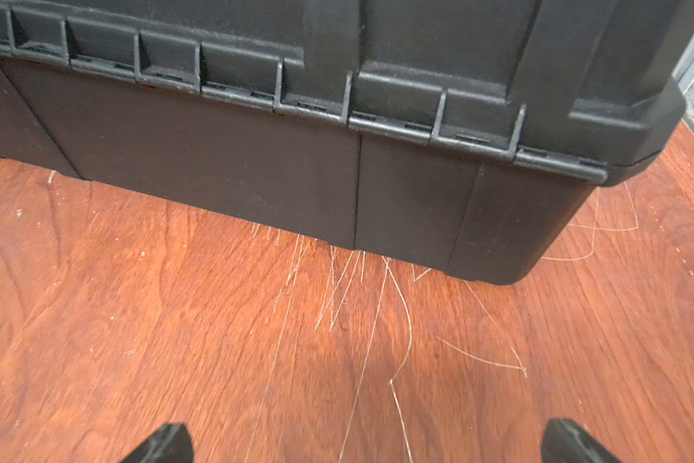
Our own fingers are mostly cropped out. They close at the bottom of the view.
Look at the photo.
**left/right distance from the fingertips to the large black toolbox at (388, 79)
Reply in plain English.**
To line the gripper up with the large black toolbox, it needs to move 0.4 centimetres right.

**In the gripper frame, what's the up/down move from the current aim to the large black toolbox? Reply in plain English.**
To bring the jaws onto the large black toolbox vertically in the wrist view, the gripper should travel 7.5 centimetres up.

**how far till the fingertips are even with the large black toolbox
Reply in plain English.**
The gripper's remaining advance to be level with the large black toolbox is 7.3 centimetres.

